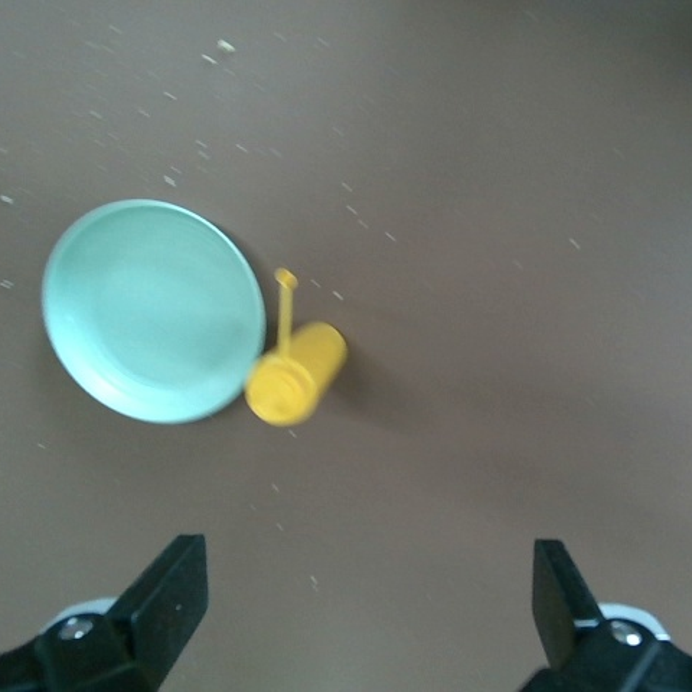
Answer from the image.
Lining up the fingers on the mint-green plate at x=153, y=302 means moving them 22.3cm to the left and 6.2cm up.
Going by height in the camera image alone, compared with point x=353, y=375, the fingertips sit lower.
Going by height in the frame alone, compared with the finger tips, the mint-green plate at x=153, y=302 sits higher.
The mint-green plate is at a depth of 51.0cm.
